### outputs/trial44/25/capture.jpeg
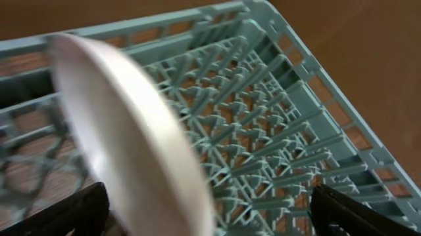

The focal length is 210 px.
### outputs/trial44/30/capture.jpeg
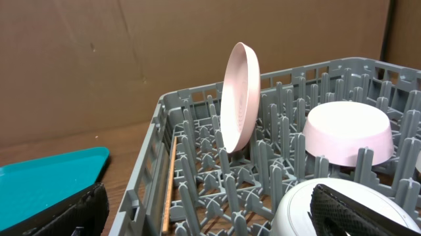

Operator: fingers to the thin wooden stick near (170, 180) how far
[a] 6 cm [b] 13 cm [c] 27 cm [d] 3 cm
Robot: c
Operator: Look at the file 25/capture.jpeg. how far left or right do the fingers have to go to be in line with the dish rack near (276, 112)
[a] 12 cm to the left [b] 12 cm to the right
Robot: b
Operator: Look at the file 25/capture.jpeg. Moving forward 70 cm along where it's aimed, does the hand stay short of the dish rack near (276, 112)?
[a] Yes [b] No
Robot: b
